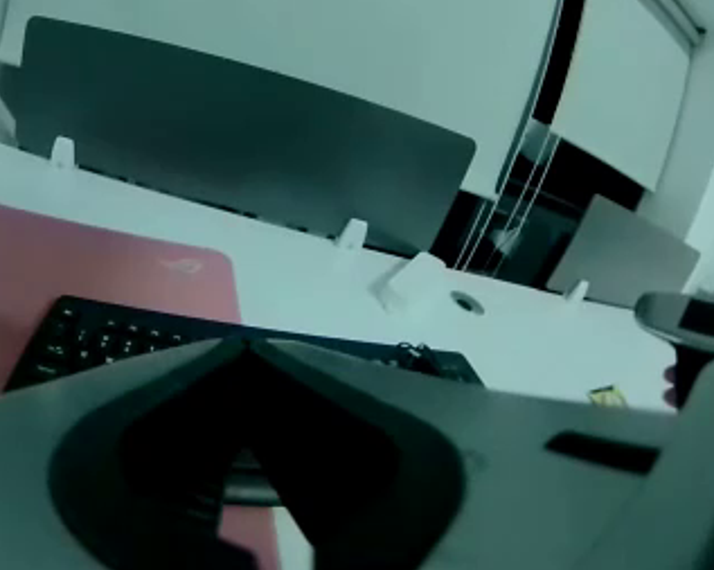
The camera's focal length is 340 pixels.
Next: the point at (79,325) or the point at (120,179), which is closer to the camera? The point at (79,325)
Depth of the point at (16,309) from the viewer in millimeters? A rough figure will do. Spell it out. Two hundred twelve millimetres
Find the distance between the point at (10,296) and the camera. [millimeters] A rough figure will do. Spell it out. Two hundred fourteen millimetres
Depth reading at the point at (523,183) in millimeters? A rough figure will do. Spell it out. One thousand millimetres
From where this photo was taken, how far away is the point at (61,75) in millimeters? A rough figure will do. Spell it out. Three hundred nineteen millimetres
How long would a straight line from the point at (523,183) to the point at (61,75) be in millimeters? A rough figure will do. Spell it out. One thousand one hundred sixty-five millimetres
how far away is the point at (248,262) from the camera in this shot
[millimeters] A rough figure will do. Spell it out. Four hundred fifty-six millimetres
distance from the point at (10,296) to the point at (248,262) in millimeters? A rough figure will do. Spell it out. Two hundred ninety-six millimetres
